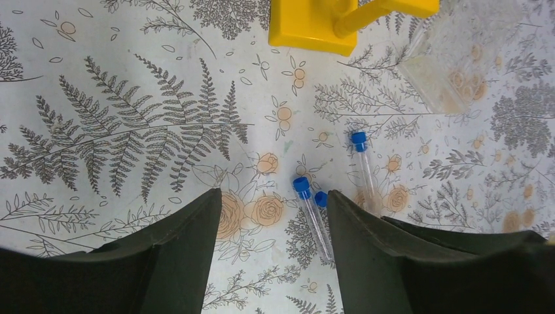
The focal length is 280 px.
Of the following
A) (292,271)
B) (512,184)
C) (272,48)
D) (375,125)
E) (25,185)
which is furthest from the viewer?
(512,184)

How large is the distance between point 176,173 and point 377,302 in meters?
0.167

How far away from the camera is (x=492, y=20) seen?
334mm

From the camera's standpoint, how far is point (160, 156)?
0.202 metres

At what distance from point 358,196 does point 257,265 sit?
0.117 m

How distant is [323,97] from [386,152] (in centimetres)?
9.1

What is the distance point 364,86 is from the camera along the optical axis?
0.877ft

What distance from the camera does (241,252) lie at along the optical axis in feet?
0.764

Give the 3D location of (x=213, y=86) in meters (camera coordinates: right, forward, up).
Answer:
(-0.050, 0.212, 0.056)

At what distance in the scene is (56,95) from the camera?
175 millimetres

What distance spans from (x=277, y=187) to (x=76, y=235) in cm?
14.7

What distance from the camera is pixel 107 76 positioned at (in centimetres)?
18.4

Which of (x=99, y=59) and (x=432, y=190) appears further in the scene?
(x=432, y=190)

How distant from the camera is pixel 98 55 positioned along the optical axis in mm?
181

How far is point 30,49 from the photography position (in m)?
0.168

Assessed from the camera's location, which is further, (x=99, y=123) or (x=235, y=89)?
(x=235, y=89)

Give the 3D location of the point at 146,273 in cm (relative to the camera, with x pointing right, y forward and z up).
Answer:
(-3.1, 6.6, -2.7)

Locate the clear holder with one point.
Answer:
(445, 72)
